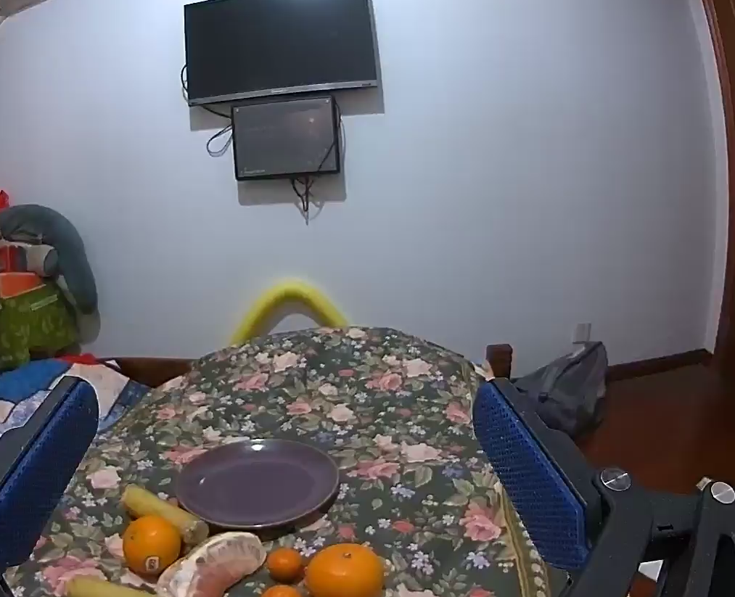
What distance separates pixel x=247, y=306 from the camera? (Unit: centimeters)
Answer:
176 centimeters.
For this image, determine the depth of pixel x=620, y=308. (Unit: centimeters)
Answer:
182 centimeters.
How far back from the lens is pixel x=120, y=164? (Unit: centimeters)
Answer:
160 centimeters.
